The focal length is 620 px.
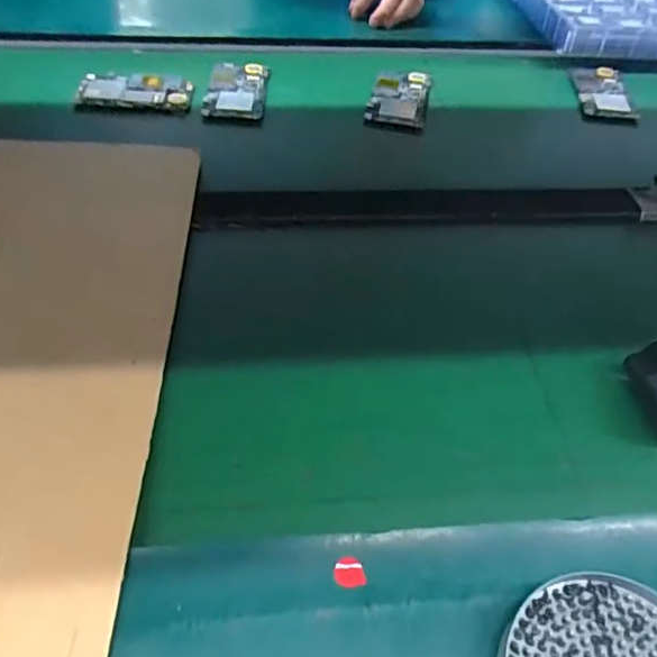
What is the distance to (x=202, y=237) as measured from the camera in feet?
1.79

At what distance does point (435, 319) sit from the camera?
590mm

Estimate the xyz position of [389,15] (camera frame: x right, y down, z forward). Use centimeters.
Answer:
(8.0, -41.4, 82.5)

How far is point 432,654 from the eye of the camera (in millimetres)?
335

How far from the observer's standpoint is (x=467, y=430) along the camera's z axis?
17.85 inches

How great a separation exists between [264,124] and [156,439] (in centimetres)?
40.6

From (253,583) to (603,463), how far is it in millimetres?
245

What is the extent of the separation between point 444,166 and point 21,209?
0.44 m

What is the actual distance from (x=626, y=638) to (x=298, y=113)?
583mm

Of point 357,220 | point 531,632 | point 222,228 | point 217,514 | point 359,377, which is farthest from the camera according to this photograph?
point 357,220

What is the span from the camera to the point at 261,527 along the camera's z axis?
0.38m

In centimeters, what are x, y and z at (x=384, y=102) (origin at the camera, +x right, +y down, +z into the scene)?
(6.3, -25.5, 70.4)

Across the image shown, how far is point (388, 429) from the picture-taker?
1.494ft

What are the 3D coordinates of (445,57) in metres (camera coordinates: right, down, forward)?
(0.150, -0.348, 0.801)

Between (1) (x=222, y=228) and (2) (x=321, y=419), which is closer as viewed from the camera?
(2) (x=321, y=419)

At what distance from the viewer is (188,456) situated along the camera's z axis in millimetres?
410

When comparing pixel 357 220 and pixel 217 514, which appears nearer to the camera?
pixel 217 514

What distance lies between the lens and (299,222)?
2.006 feet

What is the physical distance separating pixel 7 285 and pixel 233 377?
19.7cm

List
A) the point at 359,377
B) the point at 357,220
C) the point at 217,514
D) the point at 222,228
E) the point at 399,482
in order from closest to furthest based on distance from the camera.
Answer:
1. the point at 217,514
2. the point at 399,482
3. the point at 359,377
4. the point at 222,228
5. the point at 357,220

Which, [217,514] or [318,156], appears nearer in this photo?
[217,514]

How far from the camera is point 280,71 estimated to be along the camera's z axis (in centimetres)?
74.5

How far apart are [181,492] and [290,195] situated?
13.03 inches
